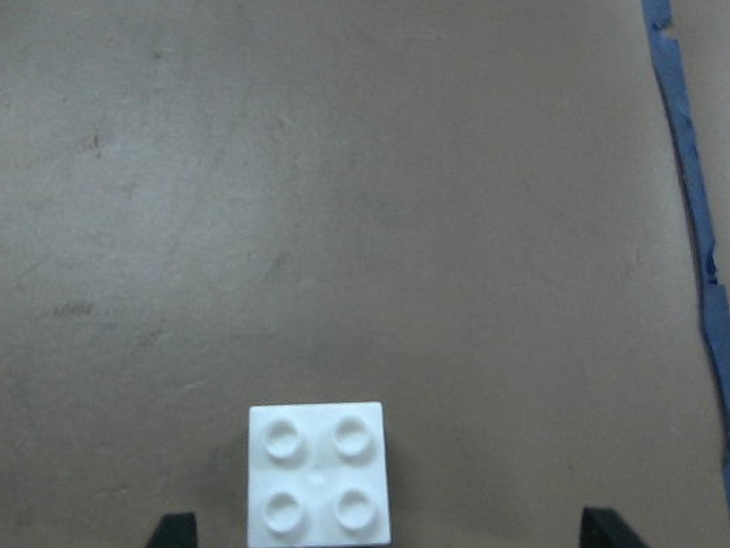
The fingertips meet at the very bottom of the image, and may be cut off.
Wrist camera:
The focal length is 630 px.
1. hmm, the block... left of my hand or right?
left
